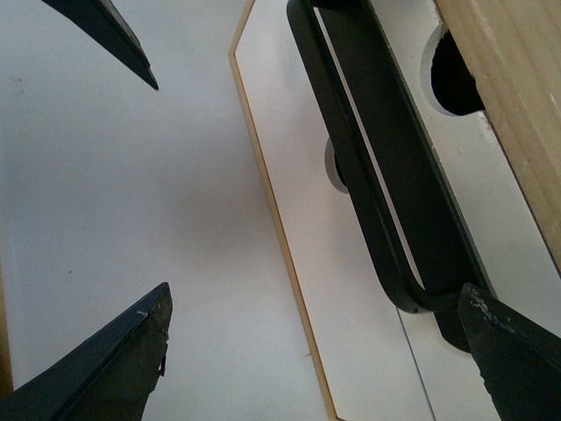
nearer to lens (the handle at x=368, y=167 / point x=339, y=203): the handle at x=368, y=167
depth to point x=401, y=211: 0.143 meters
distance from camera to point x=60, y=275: 0.226 meters
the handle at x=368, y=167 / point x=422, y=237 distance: 0.036 meters
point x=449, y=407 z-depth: 0.157 meters
